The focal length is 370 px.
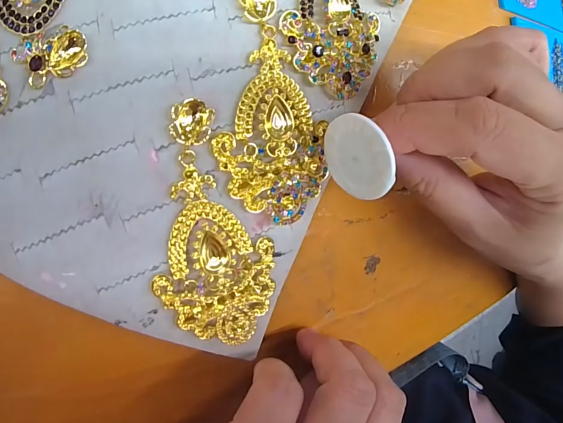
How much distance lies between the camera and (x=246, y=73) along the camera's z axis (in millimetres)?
123

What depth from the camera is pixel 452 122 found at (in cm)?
10.0

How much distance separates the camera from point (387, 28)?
145mm

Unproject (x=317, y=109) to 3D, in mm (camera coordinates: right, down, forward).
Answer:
(13, -39, 139)

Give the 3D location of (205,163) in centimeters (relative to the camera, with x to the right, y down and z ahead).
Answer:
(-2.6, -1.5, 12.2)

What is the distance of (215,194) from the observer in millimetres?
126

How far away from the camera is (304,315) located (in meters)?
0.17

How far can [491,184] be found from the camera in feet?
0.43

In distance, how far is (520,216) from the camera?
0.397ft

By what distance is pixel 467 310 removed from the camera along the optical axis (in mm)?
230

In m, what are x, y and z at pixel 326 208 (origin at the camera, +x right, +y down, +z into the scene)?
(0.019, -0.001, 0.160)

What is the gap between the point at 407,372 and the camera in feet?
0.71
